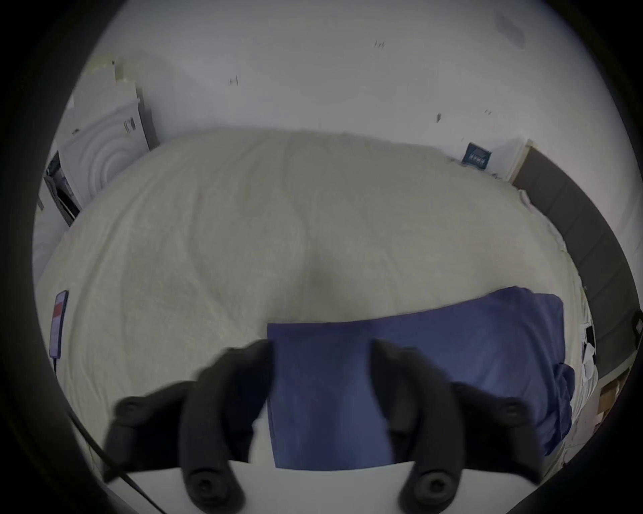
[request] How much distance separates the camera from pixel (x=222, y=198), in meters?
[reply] 0.328
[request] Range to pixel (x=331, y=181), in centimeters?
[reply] 38.8
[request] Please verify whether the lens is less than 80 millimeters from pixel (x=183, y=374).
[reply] no
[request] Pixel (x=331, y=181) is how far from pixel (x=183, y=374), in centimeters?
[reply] 41.9
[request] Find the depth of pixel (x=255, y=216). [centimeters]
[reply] 29.9
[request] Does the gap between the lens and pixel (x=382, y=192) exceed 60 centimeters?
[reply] no
